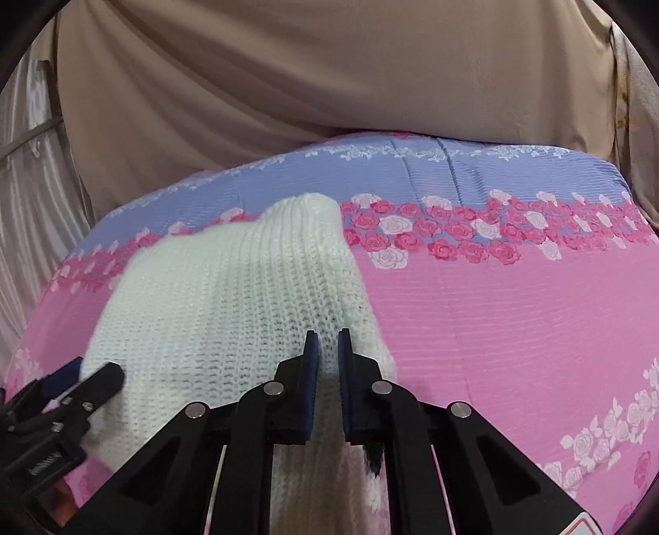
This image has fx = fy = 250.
- quick q: the knit garment at (227, 296) farther from cam than the point at (381, 416)?
A: No
B: Yes
- B
- Length of the straight line joining the point at (456, 319) and the knit garment at (227, 296)?
A: 369 mm
B: 789 mm
C: 173 mm
D: 81 mm
- C
- Depth of the point at (302, 86) from the viewer?
A: 363 mm
B: 228 mm
C: 143 mm
- A
- I'd like to know which is nearer the camera: the point at (388, 315) or the point at (300, 344).
A: the point at (388, 315)
B: the point at (300, 344)
- B
- Tell me which of the point at (456, 319) and the point at (167, 352) is more distant from the lens.
A: the point at (456, 319)
B: the point at (167, 352)
- A
- At what distance from the camera does the point at (511, 254) appear?
A: 695 mm
B: 382 mm
C: 210 mm
D: 1263 mm
- C
